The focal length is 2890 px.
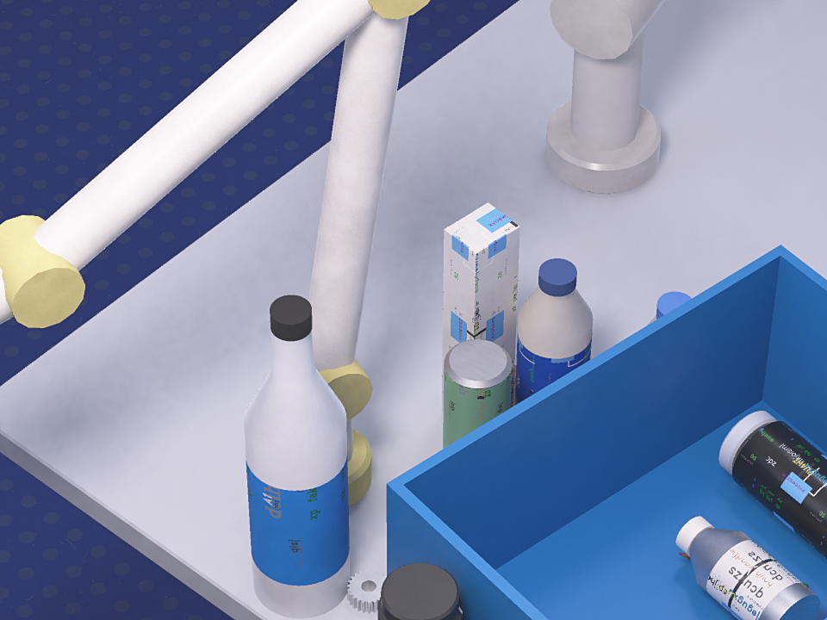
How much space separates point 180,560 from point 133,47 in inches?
71.53

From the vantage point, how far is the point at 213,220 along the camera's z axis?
375.2 cm

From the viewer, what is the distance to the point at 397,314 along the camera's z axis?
247.2 cm

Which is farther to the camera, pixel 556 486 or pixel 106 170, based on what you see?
pixel 556 486

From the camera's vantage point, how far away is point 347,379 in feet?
7.283

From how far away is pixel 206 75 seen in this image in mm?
3956

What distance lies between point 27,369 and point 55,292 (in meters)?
0.446

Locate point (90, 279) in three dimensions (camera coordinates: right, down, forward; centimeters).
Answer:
(-41.1, -3.9, 367.5)

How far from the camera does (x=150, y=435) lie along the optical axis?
2.373 meters

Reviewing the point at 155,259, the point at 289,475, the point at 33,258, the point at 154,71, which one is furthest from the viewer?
the point at 154,71

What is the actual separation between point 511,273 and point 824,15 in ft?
2.065

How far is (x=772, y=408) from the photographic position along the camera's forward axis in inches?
94.11

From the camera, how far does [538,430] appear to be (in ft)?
7.184

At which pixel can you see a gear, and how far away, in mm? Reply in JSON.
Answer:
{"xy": [361, 587], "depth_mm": 2243}

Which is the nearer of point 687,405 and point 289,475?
point 289,475

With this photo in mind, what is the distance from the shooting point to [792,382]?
2.349 metres

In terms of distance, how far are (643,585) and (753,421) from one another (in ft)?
0.528

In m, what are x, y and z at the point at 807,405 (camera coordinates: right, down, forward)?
(0.320, 0.077, 2.346)
